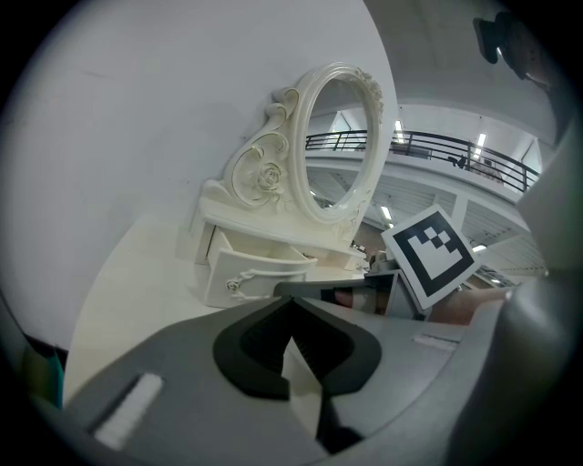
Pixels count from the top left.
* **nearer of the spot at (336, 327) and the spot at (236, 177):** spot at (336, 327)
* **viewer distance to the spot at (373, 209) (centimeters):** 461
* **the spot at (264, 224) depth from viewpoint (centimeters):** 36
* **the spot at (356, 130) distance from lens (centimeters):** 338
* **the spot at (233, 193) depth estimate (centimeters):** 28
